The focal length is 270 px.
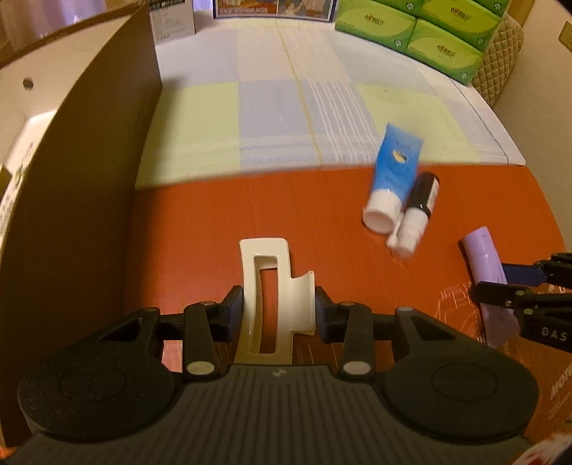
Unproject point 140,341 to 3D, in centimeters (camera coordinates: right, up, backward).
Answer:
(-4.2, -3.5, -6.8)

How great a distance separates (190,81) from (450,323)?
0.38 metres

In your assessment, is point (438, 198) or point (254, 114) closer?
point (438, 198)

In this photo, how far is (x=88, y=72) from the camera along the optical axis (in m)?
0.11

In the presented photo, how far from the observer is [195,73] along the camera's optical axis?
0.954 feet

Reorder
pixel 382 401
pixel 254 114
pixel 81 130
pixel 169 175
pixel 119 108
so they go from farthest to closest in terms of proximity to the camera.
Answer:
pixel 254 114 → pixel 169 175 → pixel 119 108 → pixel 81 130 → pixel 382 401

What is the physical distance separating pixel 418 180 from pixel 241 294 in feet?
0.62

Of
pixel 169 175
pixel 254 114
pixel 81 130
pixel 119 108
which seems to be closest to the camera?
pixel 81 130

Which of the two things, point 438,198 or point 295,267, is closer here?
point 295,267

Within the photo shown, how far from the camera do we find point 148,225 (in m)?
0.20

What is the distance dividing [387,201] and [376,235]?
0.03 m

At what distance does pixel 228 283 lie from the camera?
0.610 ft

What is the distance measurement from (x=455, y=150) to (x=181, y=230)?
12.64 inches

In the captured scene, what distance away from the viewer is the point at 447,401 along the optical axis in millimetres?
41

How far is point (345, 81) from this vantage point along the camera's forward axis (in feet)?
1.00

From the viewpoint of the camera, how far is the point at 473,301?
0.19 meters

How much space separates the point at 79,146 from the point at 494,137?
501 millimetres

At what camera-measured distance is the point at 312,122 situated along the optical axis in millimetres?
262

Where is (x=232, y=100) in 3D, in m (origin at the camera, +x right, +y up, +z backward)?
(-0.052, 0.139, -0.269)

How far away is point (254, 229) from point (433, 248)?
0.16 meters

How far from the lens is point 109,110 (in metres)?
0.15

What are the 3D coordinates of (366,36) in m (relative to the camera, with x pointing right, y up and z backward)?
(0.156, 0.338, -0.368)

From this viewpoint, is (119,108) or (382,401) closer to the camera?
(382,401)
